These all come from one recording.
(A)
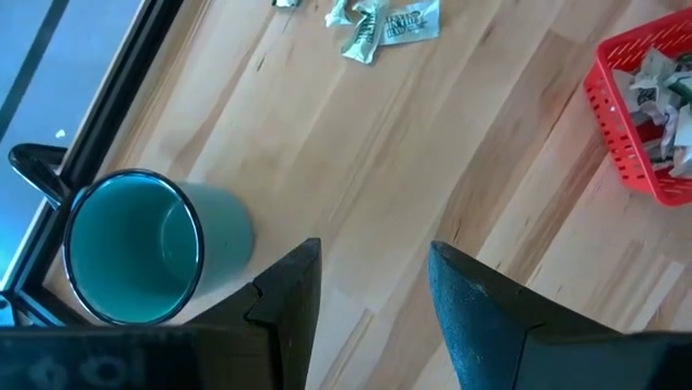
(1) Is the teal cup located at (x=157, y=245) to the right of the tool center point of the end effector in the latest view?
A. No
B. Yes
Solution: A. No
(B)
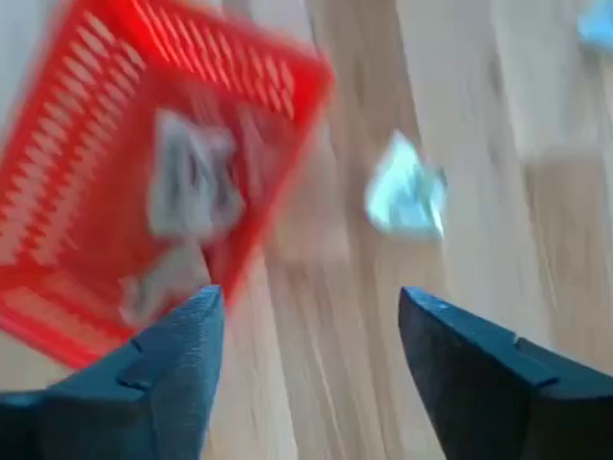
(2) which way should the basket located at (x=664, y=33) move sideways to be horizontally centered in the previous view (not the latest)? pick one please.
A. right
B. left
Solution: B. left
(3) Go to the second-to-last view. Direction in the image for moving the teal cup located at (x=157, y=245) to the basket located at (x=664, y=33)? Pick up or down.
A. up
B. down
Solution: A. up
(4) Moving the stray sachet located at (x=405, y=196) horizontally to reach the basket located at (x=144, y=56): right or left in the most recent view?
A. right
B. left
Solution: B. left
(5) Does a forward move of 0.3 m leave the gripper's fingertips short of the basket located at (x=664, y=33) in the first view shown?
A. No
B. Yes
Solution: A. No
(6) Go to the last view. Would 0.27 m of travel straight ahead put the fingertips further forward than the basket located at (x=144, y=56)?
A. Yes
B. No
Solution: A. Yes
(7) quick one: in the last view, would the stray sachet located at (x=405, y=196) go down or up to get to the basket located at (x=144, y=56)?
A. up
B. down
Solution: A. up
